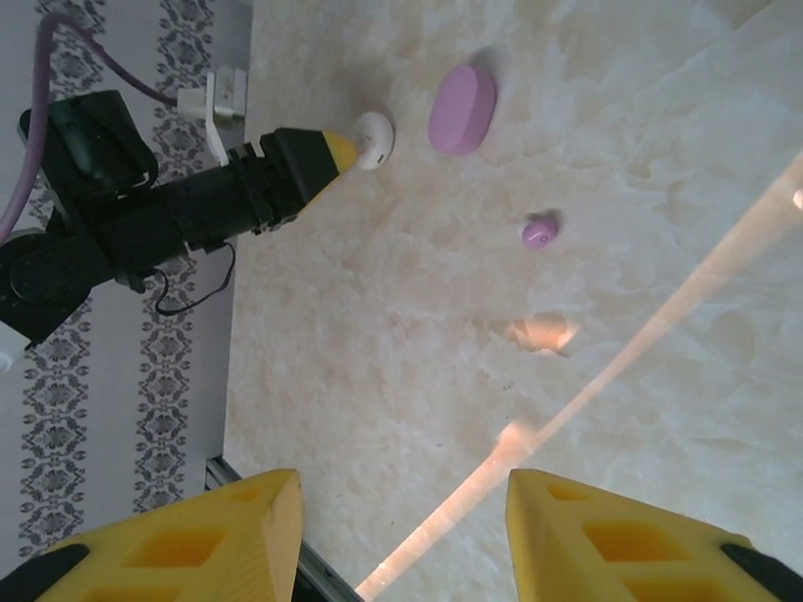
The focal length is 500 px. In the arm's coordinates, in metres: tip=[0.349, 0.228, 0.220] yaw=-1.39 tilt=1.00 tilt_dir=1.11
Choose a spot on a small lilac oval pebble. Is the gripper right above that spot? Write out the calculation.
Small lilac oval pebble: at (536, 235)
Spot straight below the gripper: (756, 403)
Offset right in the picture ≈ -0.106 m
Offset up in the picture ≈ 0.095 m
Picture right, in the arm's axes = (cos(yaw), sin(yaw)) = (cos(-1.39), sin(-1.39)) = (0.180, -0.984)
Picture up, in the arm's axes = (-sin(yaw), cos(yaw)) = (0.984, 0.180)
Move = offset right × picture right + offset up × picture up = -0.106 × (0.180, -0.984) + 0.095 × (0.984, 0.180) = (0.074, 0.121) m
New position = tip + move = (0.349, 0.228) + (0.074, 0.121) = (0.423, 0.349) m
Distance to move = √(0.074² + 0.121²) = 0.142 m
Lined up (within 0.02 m)? 0.142 ≥ 0.02, so no
